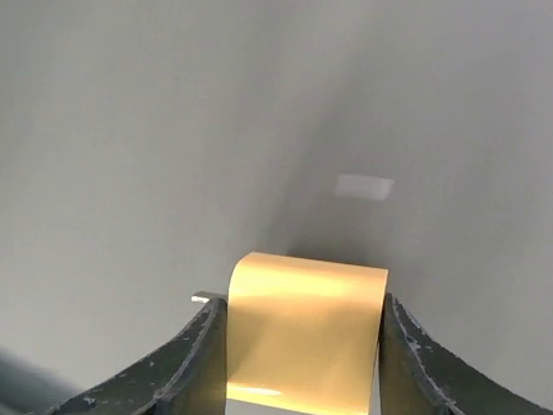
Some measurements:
Depth of the surface at column 27, row 128 from the viewer? (Unit: millimeters) 182
Now find how far the surface at column 534, row 395 is from the surface at column 27, row 128. (Unit: millimeters) 203
Estimate depth: the surface at column 534, row 395. (Unit: millimeters) 169
What distance is the surface at column 189, row 363 from the camera at? (Unit: millimeters) 93
